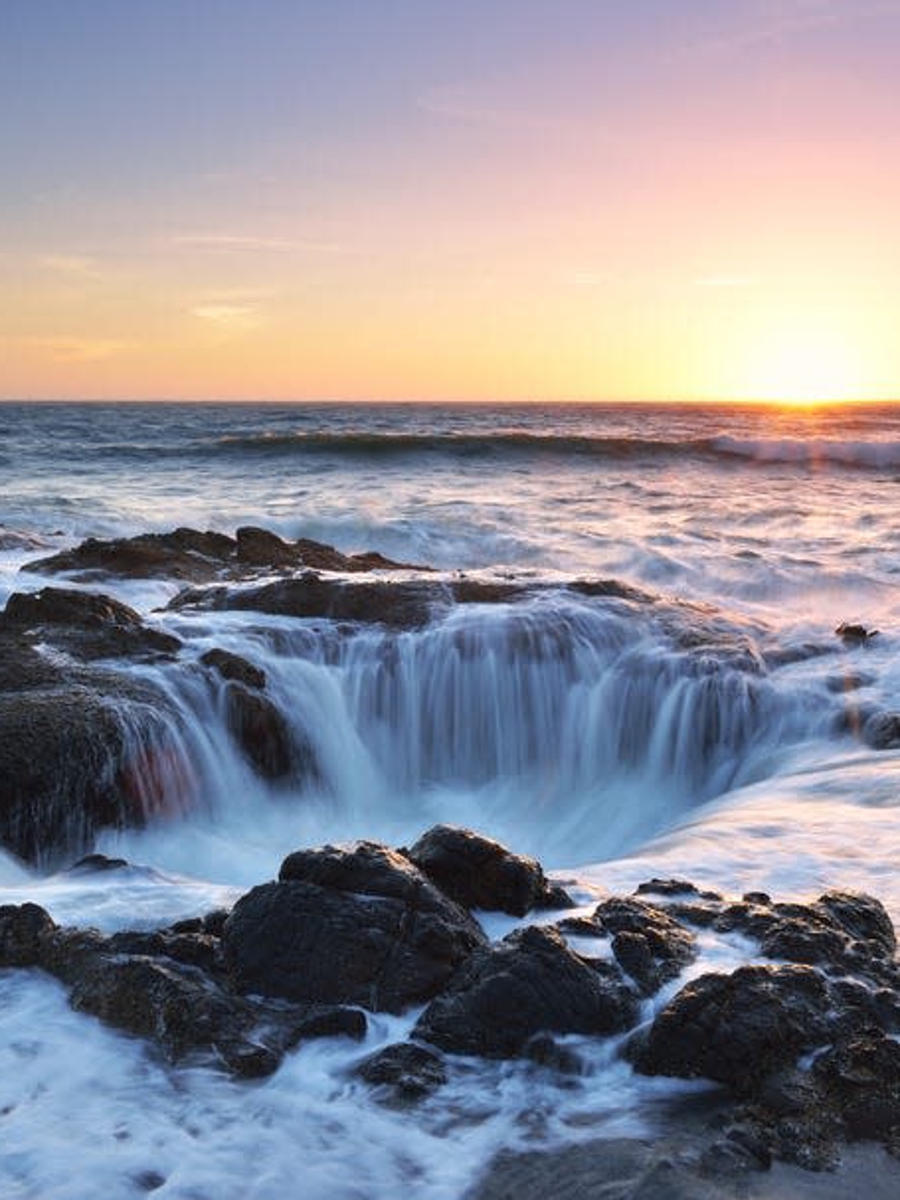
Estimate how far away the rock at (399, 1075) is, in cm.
344.3
